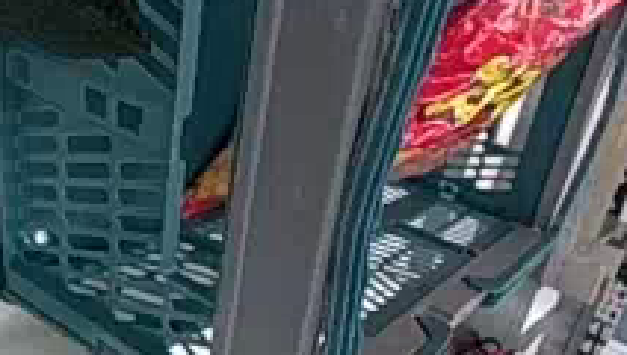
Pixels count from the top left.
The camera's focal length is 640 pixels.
how much farther is the point at [477, 226] compared to the crate wall near [294, 184]
No need to be exact. Don't use digits. Answer: two hundred forty-eight millimetres
Tell me the distance from the viewpoint to the red bag near [516, 51]. No need to be exact. Don't use digits. Answer: two hundred seventy-one millimetres
the camera and the point at [371, 285] less than 420 millimetres apart? Answer: yes
Estimate the distance that separates the crate wall near [294, 184] and the point at [548, 54]. No need to be exact. Don't use digits. Answer: one hundred eighty-eight millimetres
I'm trying to figure out if the point at [326, 335] or the point at [471, 238] is closer to the camera. Which? Answer: the point at [326, 335]
